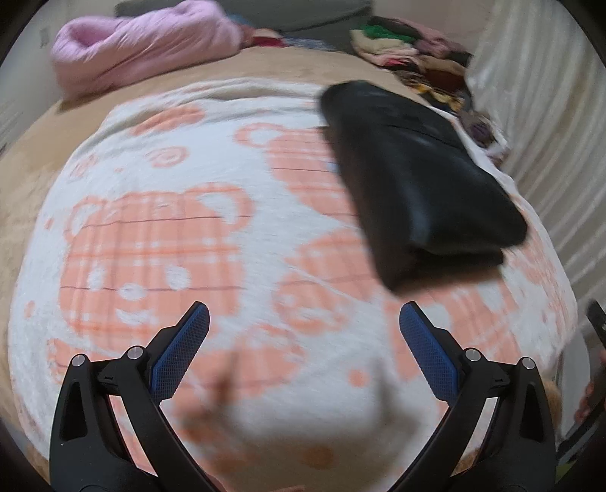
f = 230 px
### the depth at the black leather garment located at (420,182)?
A. 17.7cm
B. 11.8cm
A

### Which of the surface at (172,406) or the surface at (344,104) is the shorter distance from the camera?
A. the surface at (344,104)
B. the surface at (172,406)
B

### For this image, determine the depth of the surface at (309,309).
A. 9.0cm
B. 16.8cm
B

